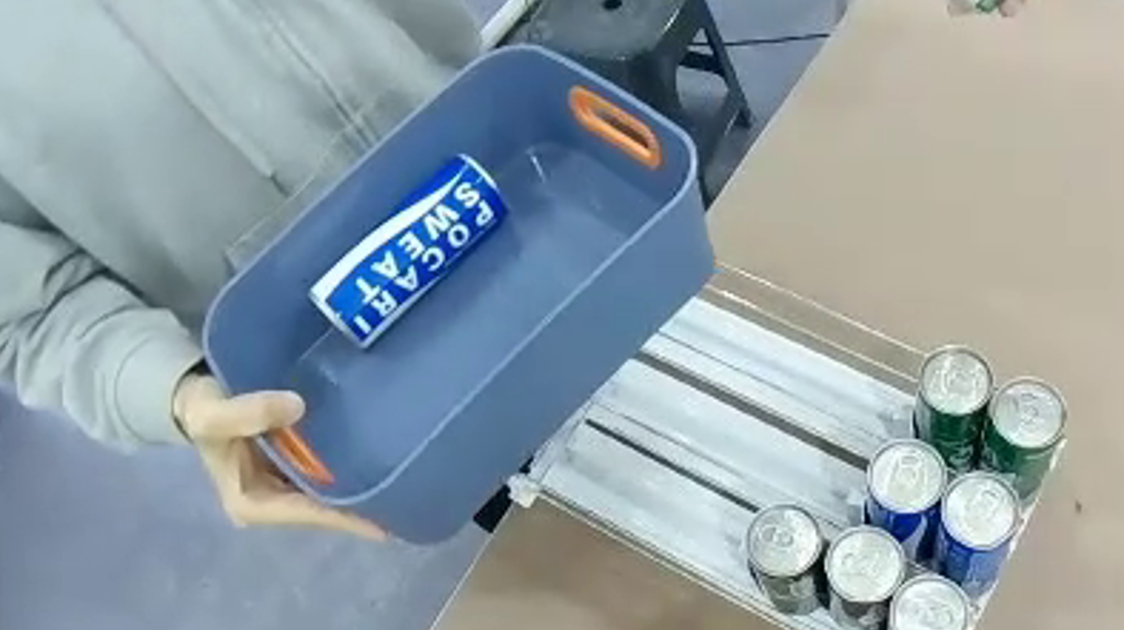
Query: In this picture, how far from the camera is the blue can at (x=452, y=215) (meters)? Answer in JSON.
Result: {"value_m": 0.698}
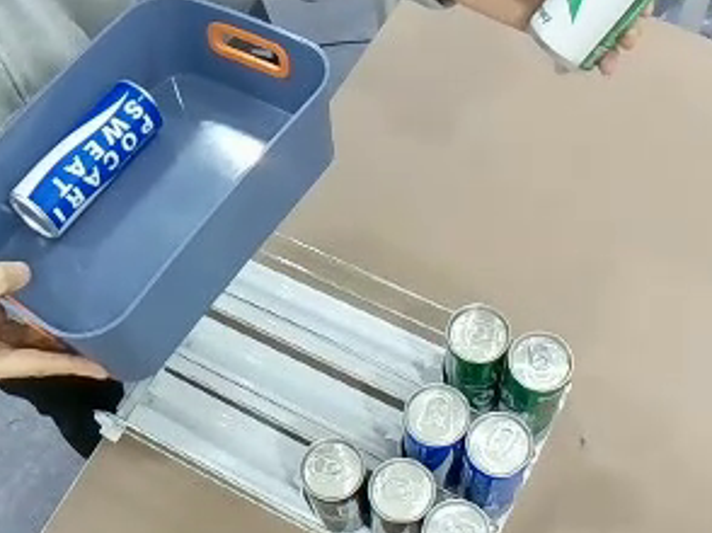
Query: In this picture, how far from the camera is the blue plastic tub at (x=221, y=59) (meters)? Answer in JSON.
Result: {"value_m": 0.685}
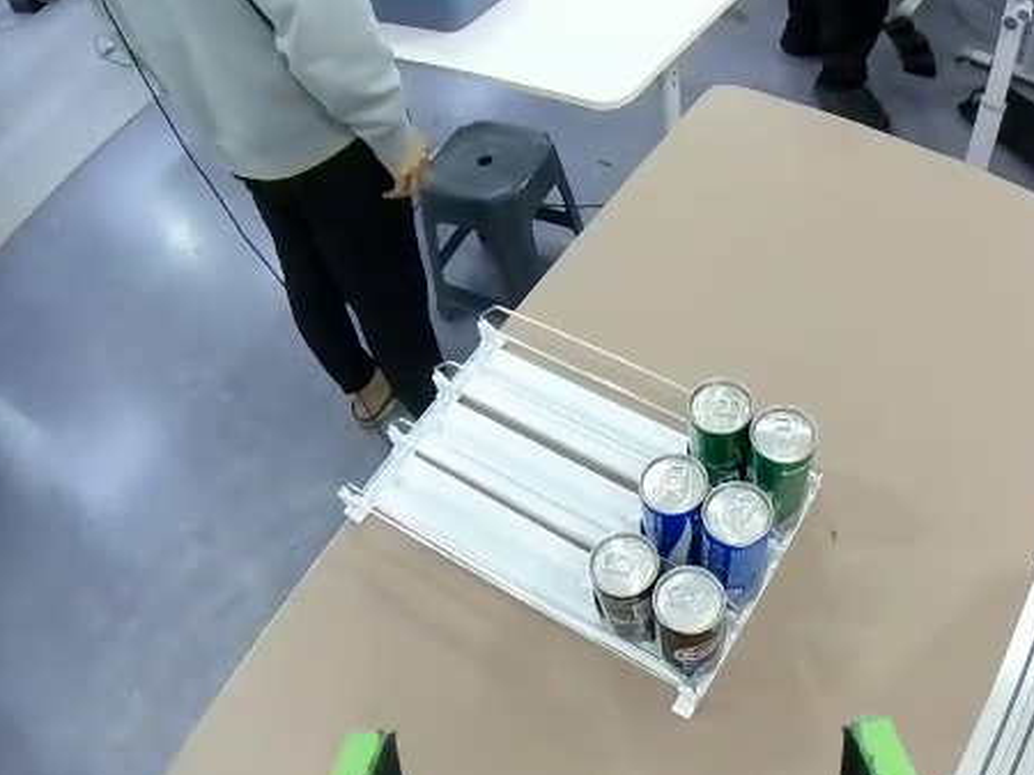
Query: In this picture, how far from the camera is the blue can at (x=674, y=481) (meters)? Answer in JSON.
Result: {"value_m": 0.606}
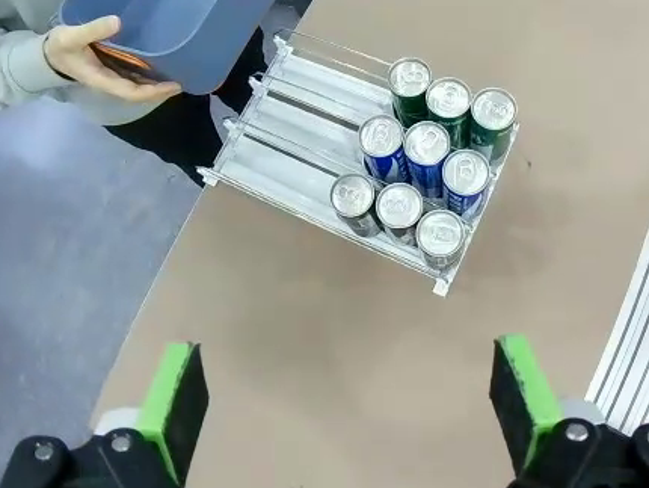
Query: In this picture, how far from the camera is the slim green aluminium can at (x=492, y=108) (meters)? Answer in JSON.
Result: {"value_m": 0.589}
